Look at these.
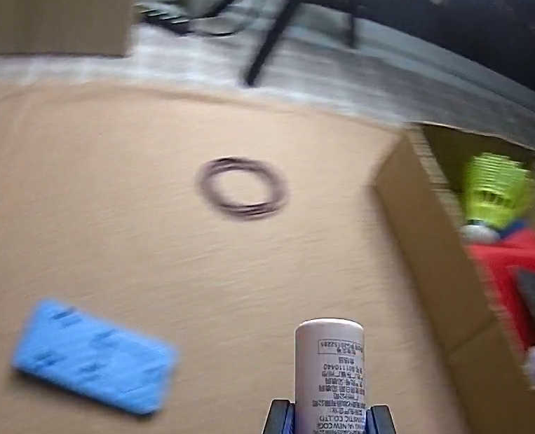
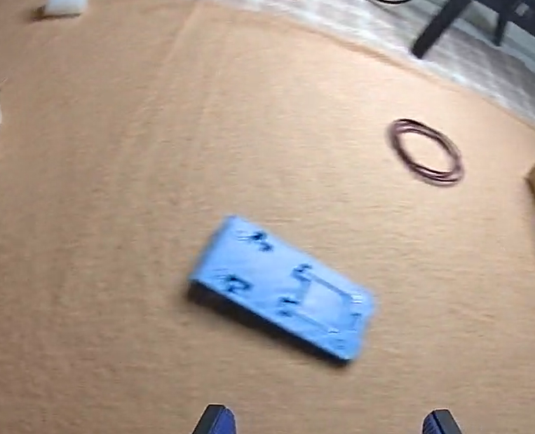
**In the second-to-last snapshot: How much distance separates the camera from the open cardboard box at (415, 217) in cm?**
26.8

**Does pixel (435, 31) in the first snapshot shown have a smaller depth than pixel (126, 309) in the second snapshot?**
no

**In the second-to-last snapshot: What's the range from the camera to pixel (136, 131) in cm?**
30.0

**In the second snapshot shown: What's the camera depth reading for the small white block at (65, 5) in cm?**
25.2

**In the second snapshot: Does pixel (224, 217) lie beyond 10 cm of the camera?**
yes

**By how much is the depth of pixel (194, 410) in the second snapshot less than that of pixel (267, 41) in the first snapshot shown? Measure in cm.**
21.5

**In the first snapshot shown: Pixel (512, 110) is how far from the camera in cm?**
55.5

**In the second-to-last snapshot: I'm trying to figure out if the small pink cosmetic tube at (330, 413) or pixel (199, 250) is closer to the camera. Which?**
small pink cosmetic tube at (330, 413)

